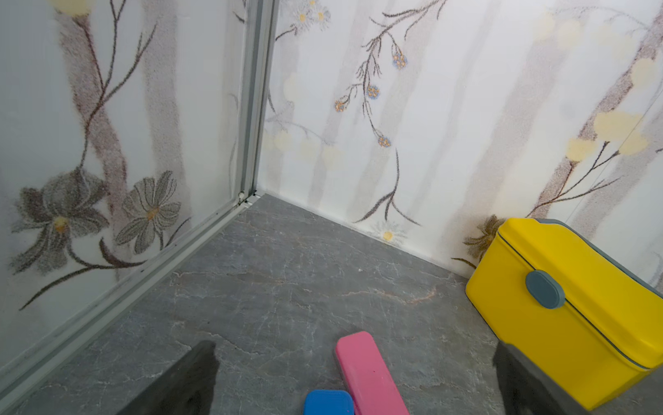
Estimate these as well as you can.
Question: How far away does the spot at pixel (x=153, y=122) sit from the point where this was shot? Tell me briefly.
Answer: Somewhere near 15.0 inches.

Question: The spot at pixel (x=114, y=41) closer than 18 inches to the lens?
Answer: yes

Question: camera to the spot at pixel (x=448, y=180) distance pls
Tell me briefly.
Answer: 18.9 inches, roughly.

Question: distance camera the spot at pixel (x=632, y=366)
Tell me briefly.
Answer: About 10.2 inches.

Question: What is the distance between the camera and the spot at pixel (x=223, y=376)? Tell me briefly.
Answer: I'd estimate 11.5 inches.

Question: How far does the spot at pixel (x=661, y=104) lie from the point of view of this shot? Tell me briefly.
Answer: Its depth is about 13.7 inches.

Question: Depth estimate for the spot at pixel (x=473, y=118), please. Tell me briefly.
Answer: Its depth is about 16.9 inches.

